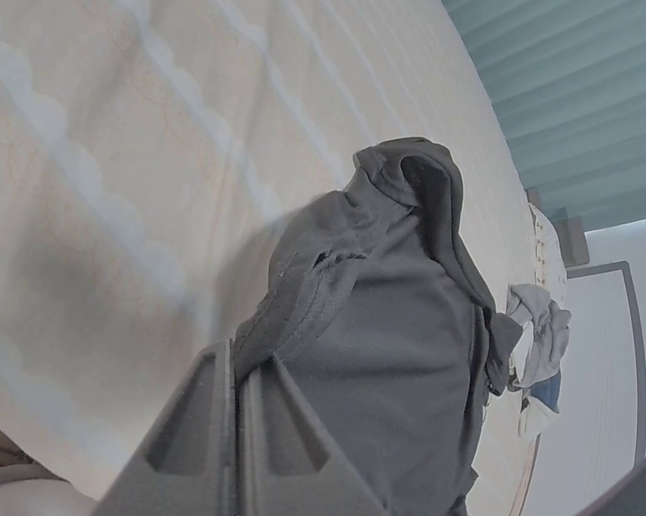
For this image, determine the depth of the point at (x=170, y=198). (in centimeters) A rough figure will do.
14 centimeters
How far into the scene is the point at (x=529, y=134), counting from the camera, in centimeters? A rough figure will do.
148 centimeters
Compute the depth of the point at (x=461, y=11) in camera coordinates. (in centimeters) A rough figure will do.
118 centimeters
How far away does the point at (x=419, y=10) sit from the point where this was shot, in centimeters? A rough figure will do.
59 centimeters
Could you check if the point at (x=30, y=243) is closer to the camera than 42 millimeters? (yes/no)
no
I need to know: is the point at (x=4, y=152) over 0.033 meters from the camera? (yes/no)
yes
